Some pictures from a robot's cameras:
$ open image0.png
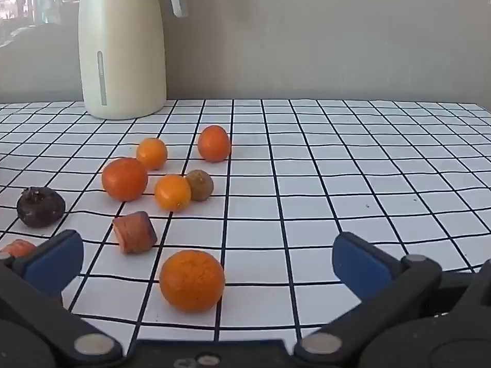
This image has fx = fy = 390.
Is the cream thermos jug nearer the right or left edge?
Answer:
left
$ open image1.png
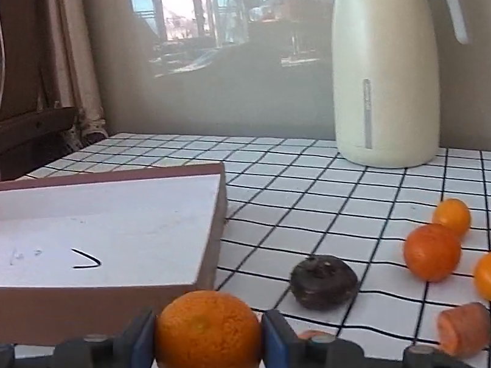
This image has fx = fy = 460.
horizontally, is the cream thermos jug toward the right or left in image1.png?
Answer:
right
